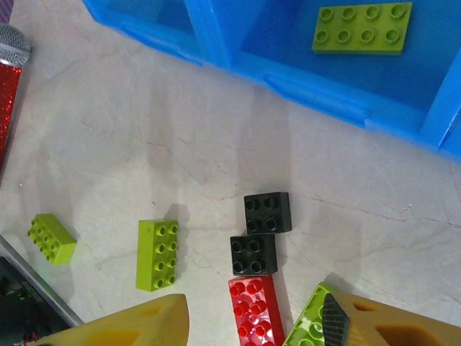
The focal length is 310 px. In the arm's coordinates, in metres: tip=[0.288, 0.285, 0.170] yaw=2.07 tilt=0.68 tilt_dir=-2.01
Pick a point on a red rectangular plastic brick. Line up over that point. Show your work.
Red rectangular plastic brick: at (259, 324)
Going straight down, the gripper lands at: (345, 253)
Offset right in the image ≈ -0.065 m
Offset up in the image ≈ -0.056 m
Image right, in the arm's axes = (cos(yaw), sin(yaw)) = (cos(2.07), sin(2.07)) = (-0.479, 0.878)
Image up, in the arm's axes = (-sin(yaw), cos(yaw)) = (-0.878, -0.479)
Move = offset right · image right + offset up · image up = -0.065 · (-0.479, 0.878) + (-0.056) · (-0.878, -0.479) = (0.080, -0.030) m
New position = tip + move = (0.288, 0.285) + (0.080, -0.030) = (0.368, 0.255) m
Length of the move = √(0.080² + (-0.030)²) = 0.085 m
Lined up to begin with (within 0.02 m)? 0.085 ≥ 0.02, so no
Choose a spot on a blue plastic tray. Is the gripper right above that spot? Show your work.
Blue plastic tray: at (411, 96)
Going straight down, the gripper lands at: (345, 253)
Offset right in the image ≈ 0.049 m
Offset up in the image ≈ 0.109 m
Image right, in the arm's axes = (cos(yaw), sin(yaw)) = (cos(2.07), sin(2.07)) = (-0.479, 0.878)
Image up, in the arm's axes = (-sin(yaw), cos(yaw)) = (-0.878, -0.479)
Move = offset right · image right + offset up · image up = 0.049 · (-0.479, 0.878) + 0.109 · (-0.878, -0.479) = (-0.119, -0.009) m
New position = tip + move = (0.288, 0.285) + (-0.119, -0.009) = (0.169, 0.276) m
Length of the move = √((-0.119)² + (-0.009)²) = 0.119 m
Lined up (within 0.02 m)? 0.119 ≥ 0.02, so no
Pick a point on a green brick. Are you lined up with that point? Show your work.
Green brick: at (369, 28)
Going straight down, the gripper lands at: (345, 253)
Offset right in the image ≈ 0.024 m
Offset up in the image ≈ 0.158 m
Image right, in the arm's axes = (cos(yaw), sin(yaw)) = (cos(2.07), sin(2.07)) = (-0.479, 0.878)
Image up, in the arm's axes = (-sin(yaw), cos(yaw)) = (-0.878, -0.479)
Move = offset right · image right + offset up · image up = 0.024 · (-0.479, 0.878) + 0.158 · (-0.878, -0.479) = (-0.150, -0.055) m
New position = tip + move = (0.288, 0.285) + (-0.150, -0.055) = (0.138, 0.230) m
Length of the move = √((-0.150)² + (-0.055)²) = 0.160 m
Lined up (within 0.02 m)? 0.160 ≥ 0.02, so no
